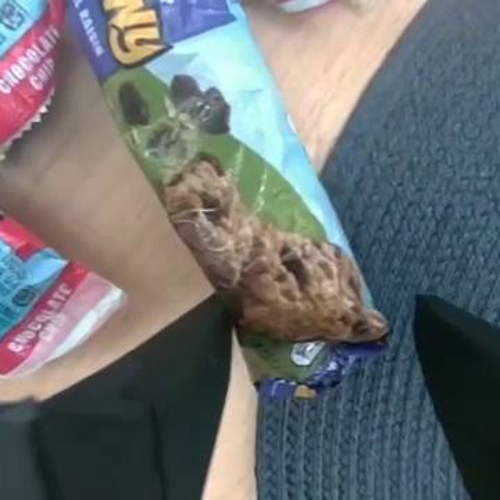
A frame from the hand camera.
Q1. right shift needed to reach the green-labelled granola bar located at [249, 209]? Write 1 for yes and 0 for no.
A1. 0

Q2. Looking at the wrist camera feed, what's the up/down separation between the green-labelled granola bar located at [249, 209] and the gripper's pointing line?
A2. 1.2 inches up relative to the gripper axis.

